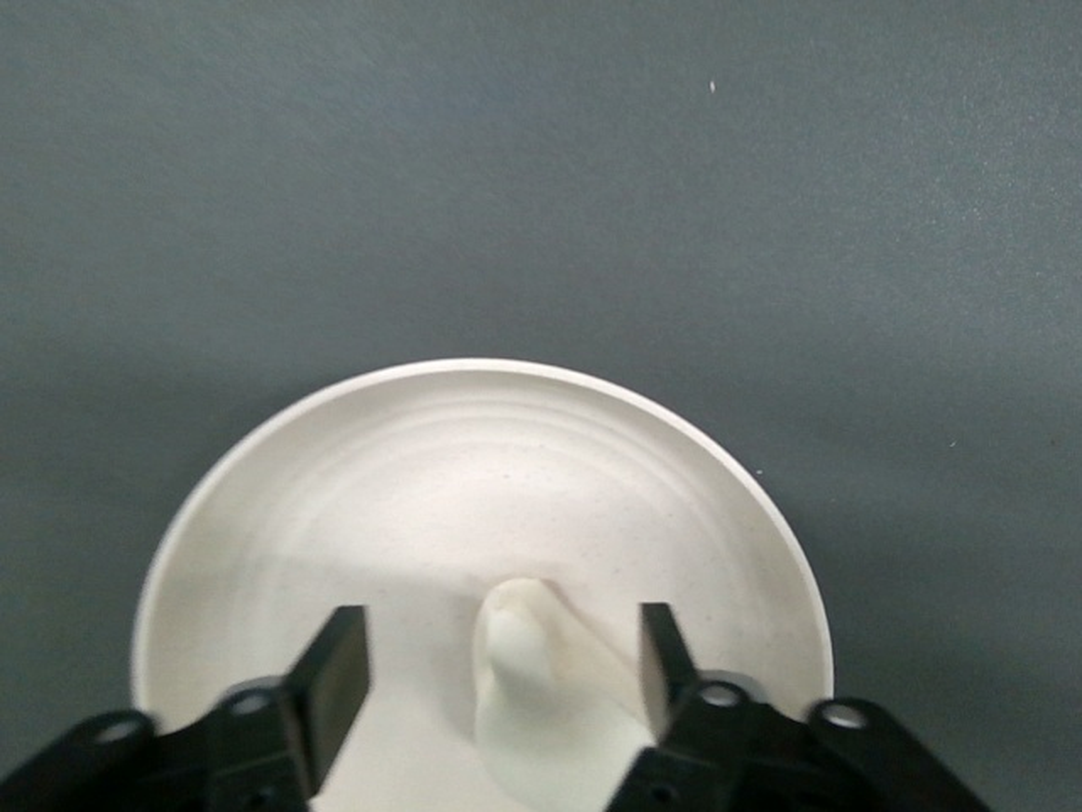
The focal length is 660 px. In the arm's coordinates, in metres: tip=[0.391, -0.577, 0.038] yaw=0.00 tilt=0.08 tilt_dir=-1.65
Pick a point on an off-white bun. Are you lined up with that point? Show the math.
Off-white bun: at (541, 685)
Going straight down, the gripper lands at: (510, 615)
Gap right in the image ≈ 0.009 m
Gap up in the image ≈ -0.022 m
Image right, in the arm's axes = (cos(yaw), sin(yaw)) = (cos(0.00), sin(0.00)) = (1.000, 0.000)
Image up, in the arm's axes = (-sin(yaw), cos(yaw)) = (0.000, 1.000)
Move = gap right × image right + gap up × image up = 0.009 × (1.000, 0.000) + (-0.022) × (0.000, 1.000) = (0.009, -0.022) m
New position = tip + move = (0.391, -0.577) + (0.009, -0.022) = (0.400, -0.599) m
Length of the move = √(0.009² + (-0.022)²) = 0.024 m
Lined up (within 0.02 m)? 0.024 ≥ 0.02, so no
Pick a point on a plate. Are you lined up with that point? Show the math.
Plate: at (425, 459)
Going straight down, the gripper lands at: (510, 615)
Gap right in the image ≈ -0.025 m
Gap up in the image ≈ 0.044 m
Image right, in the arm's axes = (cos(yaw), sin(yaw)) = (cos(0.00), sin(0.00)) = (1.000, 0.000)
Image up, in the arm's axes = (-sin(yaw), cos(yaw)) = (0.000, 1.000)
Move = gap right × image right + gap up × image up = -0.025 × (1.000, 0.000) + 0.044 × (0.000, 1.000) = (-0.025, 0.044) m
New position = tip + move = (0.391, -0.577) + (-0.025, 0.044) = (0.366, -0.533) m
Length of the move = √((-0.025)² + 0.044²) = 0.051 m
Lined up (within 0.02 m)? 0.051 ≥ 0.02, so no
